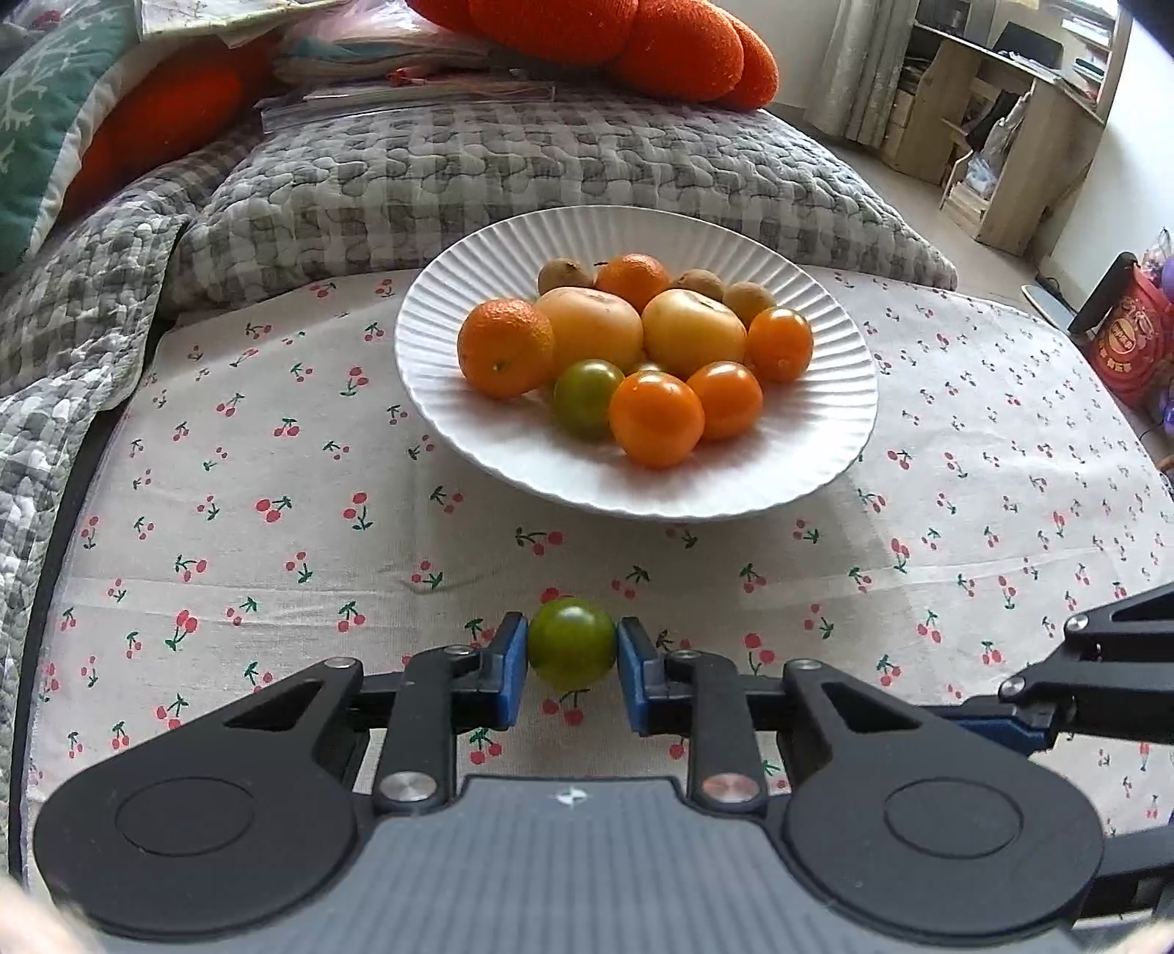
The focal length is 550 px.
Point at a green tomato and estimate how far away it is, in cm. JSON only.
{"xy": [571, 641], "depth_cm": 14.7}
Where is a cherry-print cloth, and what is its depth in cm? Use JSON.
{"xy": [293, 514], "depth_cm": 20.9}
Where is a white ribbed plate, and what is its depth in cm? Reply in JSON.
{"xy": [456, 434], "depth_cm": 18.2}
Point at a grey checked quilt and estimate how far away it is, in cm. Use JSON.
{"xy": [513, 175], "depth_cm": 29.0}
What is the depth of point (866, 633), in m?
0.190
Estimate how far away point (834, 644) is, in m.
0.188
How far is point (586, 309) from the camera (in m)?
0.214
